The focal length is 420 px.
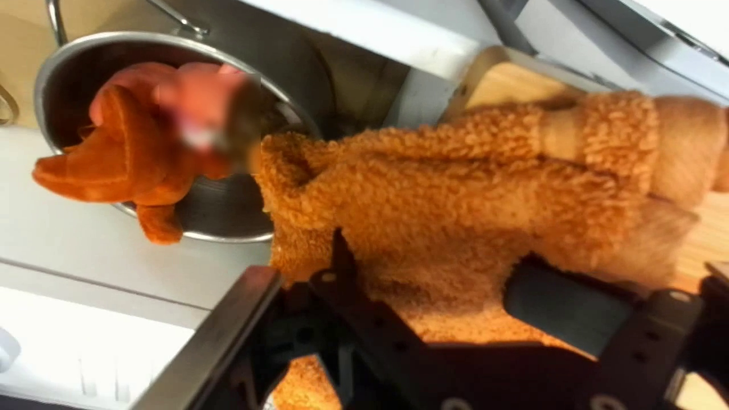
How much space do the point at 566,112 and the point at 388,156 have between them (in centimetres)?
4.9

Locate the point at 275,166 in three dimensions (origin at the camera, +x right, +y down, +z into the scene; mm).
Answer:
(-28, -13, 135)

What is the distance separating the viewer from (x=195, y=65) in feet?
0.561

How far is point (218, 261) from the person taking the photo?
0.224 m

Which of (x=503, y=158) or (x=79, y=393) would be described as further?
(x=79, y=393)

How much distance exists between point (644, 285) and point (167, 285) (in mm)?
196

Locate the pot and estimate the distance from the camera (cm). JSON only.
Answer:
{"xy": [228, 208], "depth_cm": 21.9}

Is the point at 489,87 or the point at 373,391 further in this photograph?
the point at 489,87

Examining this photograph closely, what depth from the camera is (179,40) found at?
0.130 m

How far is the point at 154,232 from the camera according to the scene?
0.644 feet

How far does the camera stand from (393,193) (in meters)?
0.119

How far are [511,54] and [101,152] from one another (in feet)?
0.501

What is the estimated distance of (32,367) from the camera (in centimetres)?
22.2

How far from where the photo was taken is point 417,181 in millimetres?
117

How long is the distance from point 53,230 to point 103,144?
71 millimetres

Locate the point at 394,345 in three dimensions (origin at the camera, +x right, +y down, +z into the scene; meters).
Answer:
(0.006, 0.029, 0.086)

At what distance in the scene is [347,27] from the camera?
0.362 feet
